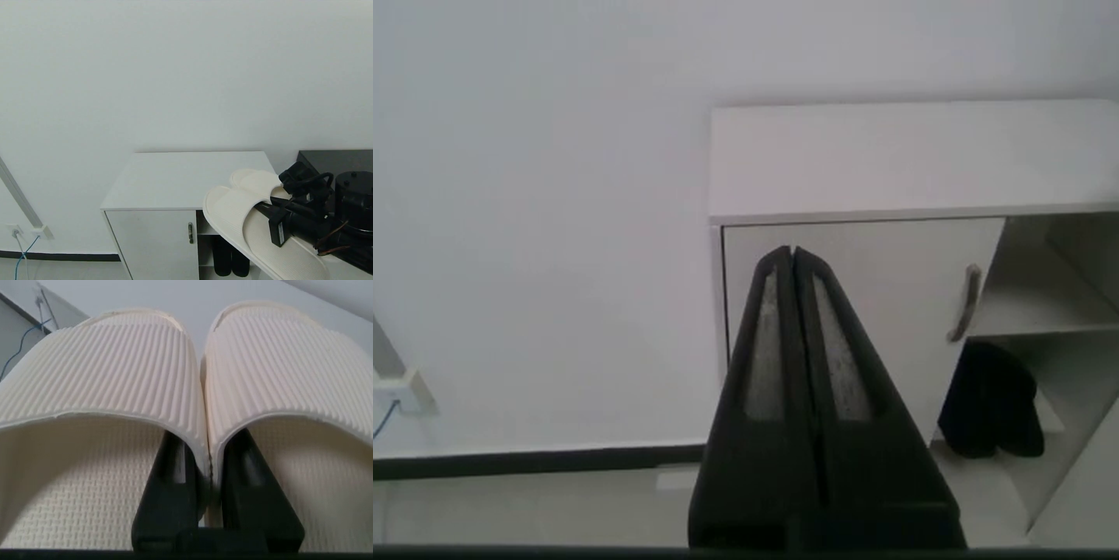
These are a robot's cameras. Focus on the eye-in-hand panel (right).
### camera to pixel (538, 180) longer than camera to the cabinet @ (956, 156)?
yes

### Which of pixel (954, 470) and pixel (490, 35) is the camera farther from?
pixel (954, 470)

### How far away does pixel (1011, 190) sit from the point where this was shot (cm)? No need to be exact.
approx. 40cm

### how far away is pixel (493, 183) from the camera in this shot
(in cm) No need to be exact.
approx. 64cm

### Q: distance between the cabinet @ (956, 156) and pixel (821, 207) (cm)? No need to be exact.
approx. 16cm

